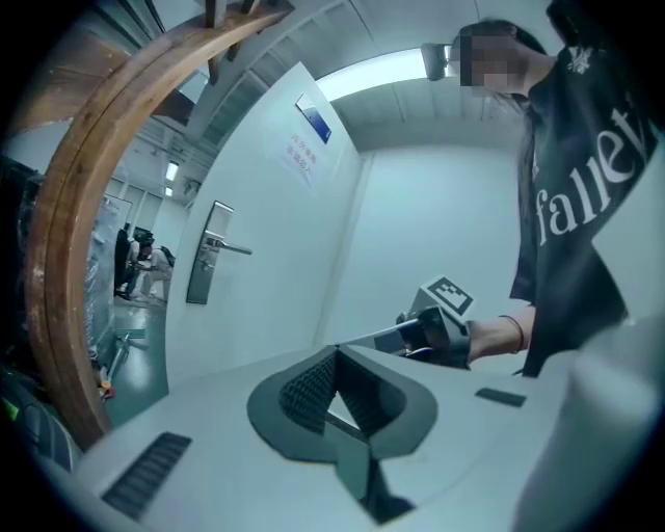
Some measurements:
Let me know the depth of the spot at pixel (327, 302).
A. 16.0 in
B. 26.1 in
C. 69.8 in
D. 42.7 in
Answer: D.
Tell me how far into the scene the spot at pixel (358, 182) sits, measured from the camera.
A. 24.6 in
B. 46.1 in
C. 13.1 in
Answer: B.
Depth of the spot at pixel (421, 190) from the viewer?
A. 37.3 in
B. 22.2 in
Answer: A.
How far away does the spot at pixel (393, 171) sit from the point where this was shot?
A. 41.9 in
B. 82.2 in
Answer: A.
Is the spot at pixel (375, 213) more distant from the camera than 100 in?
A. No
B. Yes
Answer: A.
